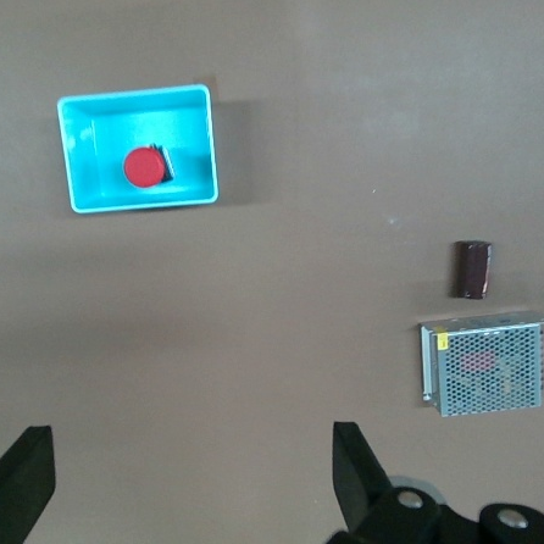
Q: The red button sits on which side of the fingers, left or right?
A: Left
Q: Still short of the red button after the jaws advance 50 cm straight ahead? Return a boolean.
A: False
